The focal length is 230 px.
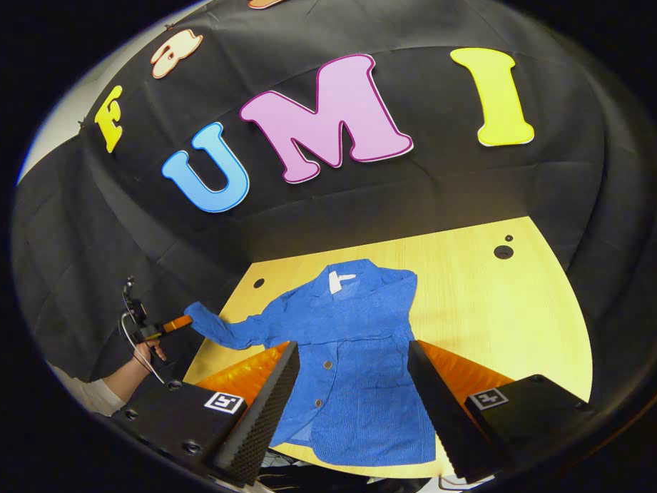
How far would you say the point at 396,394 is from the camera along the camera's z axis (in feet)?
1.082

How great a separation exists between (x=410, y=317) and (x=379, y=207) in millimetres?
358

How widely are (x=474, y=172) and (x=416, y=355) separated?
556 millimetres

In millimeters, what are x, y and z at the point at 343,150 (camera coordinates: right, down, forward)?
(33, -265, 514)

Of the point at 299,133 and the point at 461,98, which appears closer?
the point at 461,98

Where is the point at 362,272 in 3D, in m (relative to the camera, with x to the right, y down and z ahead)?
(0.099, 0.087, 0.670)

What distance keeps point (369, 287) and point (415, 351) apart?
1.621 feet

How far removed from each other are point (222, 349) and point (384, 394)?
0.580 meters

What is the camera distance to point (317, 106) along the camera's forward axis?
43.3 cm

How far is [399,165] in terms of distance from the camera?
514 millimetres

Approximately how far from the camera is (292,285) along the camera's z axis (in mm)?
783

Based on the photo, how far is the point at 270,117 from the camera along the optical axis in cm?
47.1

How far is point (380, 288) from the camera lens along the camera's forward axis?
582mm

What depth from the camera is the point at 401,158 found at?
49.5 cm

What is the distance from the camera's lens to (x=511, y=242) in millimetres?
494

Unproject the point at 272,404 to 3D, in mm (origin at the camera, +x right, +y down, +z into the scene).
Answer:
(-28, 83, 80)

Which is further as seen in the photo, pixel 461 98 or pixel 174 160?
pixel 174 160

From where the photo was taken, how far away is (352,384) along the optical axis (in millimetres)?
390

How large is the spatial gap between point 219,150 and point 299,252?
1.718 feet

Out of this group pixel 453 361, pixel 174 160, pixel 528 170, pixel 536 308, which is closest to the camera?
pixel 453 361

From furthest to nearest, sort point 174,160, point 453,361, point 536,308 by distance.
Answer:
point 174,160 > point 536,308 > point 453,361

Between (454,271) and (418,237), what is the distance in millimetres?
204
